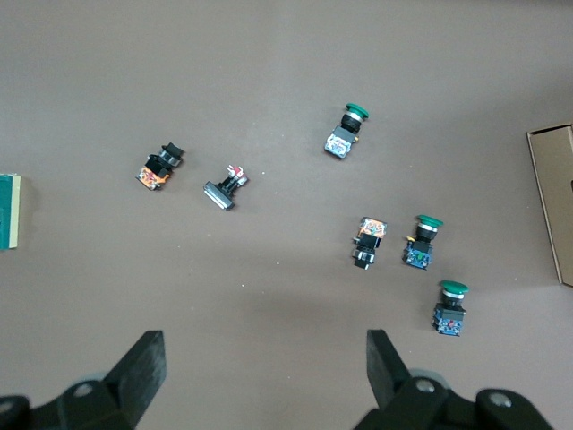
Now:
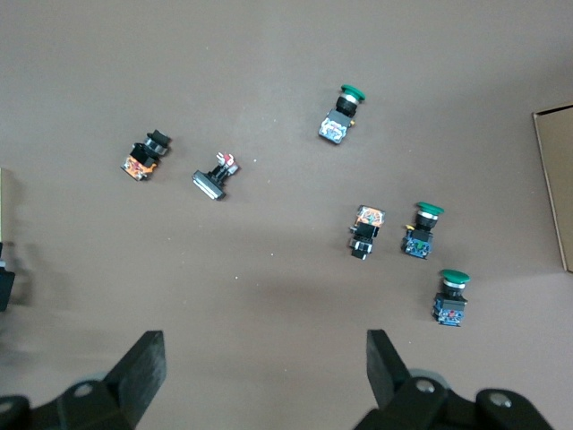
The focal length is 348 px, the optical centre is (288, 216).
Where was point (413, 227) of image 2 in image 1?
[413, 239]
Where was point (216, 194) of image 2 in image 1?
[225, 204]
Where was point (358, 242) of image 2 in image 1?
[361, 252]
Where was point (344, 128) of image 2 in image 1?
[348, 144]
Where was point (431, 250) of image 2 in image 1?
[431, 261]
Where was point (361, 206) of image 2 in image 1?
[364, 218]
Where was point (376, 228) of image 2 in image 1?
[378, 239]
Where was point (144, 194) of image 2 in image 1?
[157, 203]
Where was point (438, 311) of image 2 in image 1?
[438, 320]
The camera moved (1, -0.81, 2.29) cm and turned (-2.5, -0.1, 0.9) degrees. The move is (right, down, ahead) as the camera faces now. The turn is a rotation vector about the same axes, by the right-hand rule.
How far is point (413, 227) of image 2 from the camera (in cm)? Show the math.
Match in image 1: (413, 239)
Lens distortion: small
Without the rotation = (413, 239) rotated by (2.5, 0.1, -0.9) degrees = (414, 222)
Disparity in y = 222 − 227 = -5 px, too small to triangulate
Depth by eye ≈ 51.2 cm
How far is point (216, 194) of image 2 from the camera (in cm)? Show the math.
Match in image 1: (225, 204)
Lens distortion: small
Without the rotation = (225, 204) rotated by (2.5, 0.1, -0.9) degrees = (225, 190)
Disparity in x = 225 − 216 = 9 px, too small to triangulate
Depth by eye ≈ 50.3 cm
